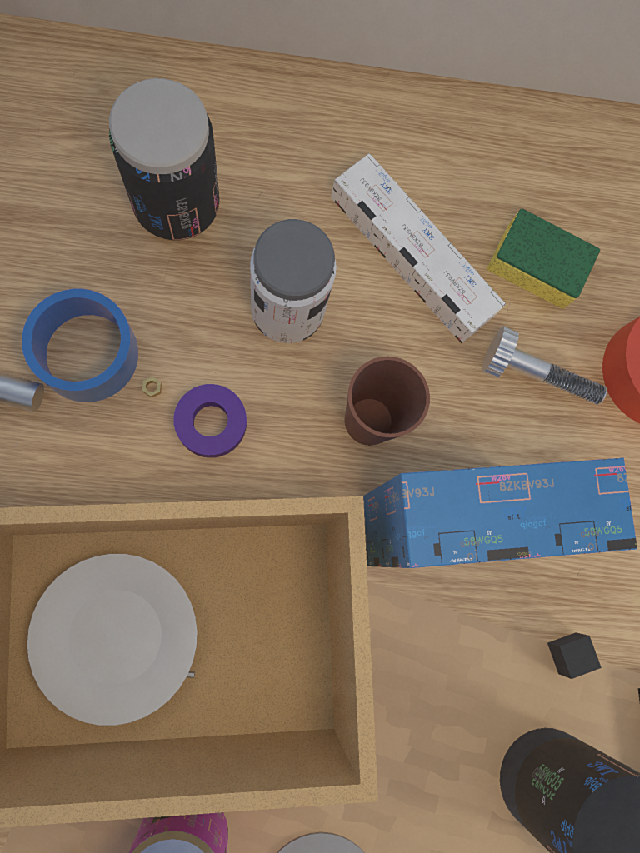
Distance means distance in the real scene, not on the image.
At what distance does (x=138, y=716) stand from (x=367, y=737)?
22.9 centimetres

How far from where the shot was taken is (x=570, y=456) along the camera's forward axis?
722 millimetres

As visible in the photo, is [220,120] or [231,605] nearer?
[231,605]

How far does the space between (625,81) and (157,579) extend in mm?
673

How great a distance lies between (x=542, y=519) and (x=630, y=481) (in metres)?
0.270

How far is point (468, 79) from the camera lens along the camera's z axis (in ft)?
2.573

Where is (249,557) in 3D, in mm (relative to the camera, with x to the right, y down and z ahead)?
(-63, 118, 676)

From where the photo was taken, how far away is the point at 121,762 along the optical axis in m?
0.570

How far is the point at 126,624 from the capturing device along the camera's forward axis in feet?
2.138

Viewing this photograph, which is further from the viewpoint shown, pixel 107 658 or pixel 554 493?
pixel 107 658

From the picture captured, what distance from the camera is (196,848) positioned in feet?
1.745

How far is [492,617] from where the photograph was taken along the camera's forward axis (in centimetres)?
68.8

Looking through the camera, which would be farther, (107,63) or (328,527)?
(107,63)

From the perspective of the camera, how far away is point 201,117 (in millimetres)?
602

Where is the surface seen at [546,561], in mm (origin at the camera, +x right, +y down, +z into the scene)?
(212, 127, 702)

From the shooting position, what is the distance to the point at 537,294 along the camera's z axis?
74.3 centimetres

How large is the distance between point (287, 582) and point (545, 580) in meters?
0.241

